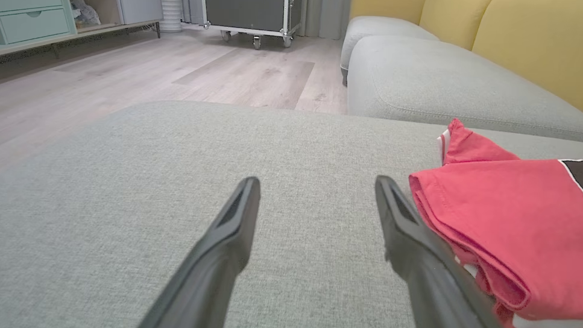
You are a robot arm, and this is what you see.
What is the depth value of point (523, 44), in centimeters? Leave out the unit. 101.6
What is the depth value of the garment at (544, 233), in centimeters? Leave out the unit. 18.5
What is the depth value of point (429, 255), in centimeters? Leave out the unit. 7.0
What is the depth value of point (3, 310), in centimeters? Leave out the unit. 17.7
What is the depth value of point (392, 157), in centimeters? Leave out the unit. 32.1
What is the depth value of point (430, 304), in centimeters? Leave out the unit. 6.3
